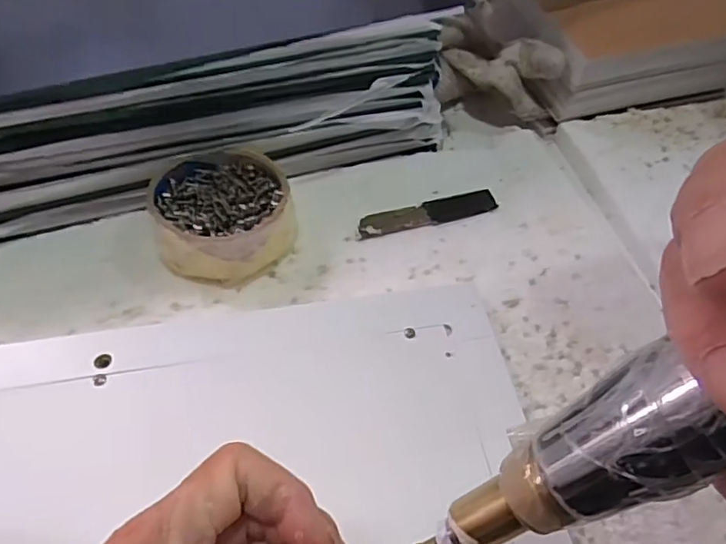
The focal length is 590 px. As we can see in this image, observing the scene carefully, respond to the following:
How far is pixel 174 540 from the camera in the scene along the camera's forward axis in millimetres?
197

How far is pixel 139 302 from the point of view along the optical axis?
1.176 feet

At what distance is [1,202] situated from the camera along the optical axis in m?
0.369

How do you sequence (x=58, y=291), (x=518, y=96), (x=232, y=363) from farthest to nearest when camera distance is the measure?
(x=518, y=96) > (x=58, y=291) > (x=232, y=363)

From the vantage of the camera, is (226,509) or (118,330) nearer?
(226,509)

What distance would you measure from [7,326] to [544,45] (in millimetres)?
424

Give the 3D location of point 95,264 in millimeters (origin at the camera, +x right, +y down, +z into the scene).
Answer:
(-163, -5, 370)

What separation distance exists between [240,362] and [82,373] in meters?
0.079

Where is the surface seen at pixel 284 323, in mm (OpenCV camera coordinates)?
(-46, 30, 348)

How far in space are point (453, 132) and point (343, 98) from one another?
13.8 centimetres

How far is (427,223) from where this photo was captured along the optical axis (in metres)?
0.400

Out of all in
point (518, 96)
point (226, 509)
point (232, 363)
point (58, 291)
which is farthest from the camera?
point (518, 96)

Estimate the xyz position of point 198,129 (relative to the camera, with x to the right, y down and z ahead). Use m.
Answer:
(-0.103, -0.090, 0.377)

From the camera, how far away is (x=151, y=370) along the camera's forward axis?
0.320m

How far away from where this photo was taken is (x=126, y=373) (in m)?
0.317

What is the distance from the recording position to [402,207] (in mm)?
408

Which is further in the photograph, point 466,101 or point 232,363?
point 466,101

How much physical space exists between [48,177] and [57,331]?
0.309 feet

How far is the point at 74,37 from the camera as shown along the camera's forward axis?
44.6 centimetres

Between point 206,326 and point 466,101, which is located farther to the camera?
point 466,101

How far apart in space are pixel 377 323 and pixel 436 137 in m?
0.183

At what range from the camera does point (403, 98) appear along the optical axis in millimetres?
405

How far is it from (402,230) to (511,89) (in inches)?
6.67
